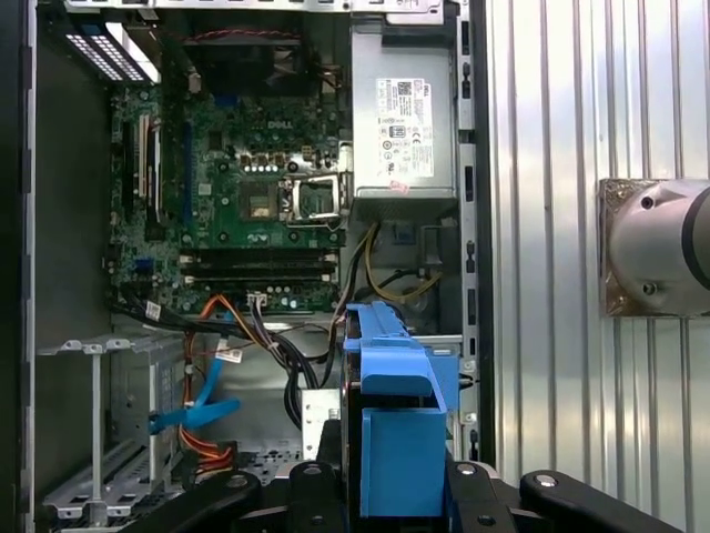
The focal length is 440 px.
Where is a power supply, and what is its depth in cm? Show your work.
Pixel: (405, 68)
Edges: (402, 48), (404, 195)
Span in pixels = √((404 − 402)² + (195 − 48)²) = 147 px
True span ≈ 11.5 cm
Distance from the camera = focal length × true span ÷ span in pixels = 440 × 11.5 ÷ 147 = 34.4 cm
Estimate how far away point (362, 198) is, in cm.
33.7
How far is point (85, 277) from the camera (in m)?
0.415
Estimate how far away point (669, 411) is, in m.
0.506
